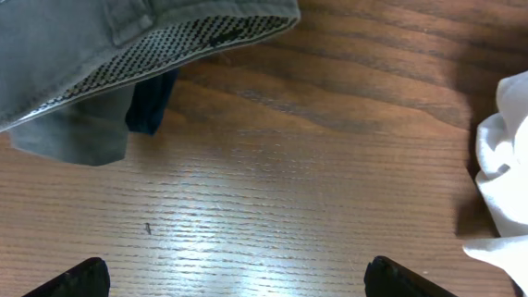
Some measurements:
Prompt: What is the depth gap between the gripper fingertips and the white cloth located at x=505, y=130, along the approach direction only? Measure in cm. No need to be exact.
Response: approx. 8 centimeters

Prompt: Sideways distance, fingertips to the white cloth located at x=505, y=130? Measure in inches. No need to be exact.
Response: right by 6 inches

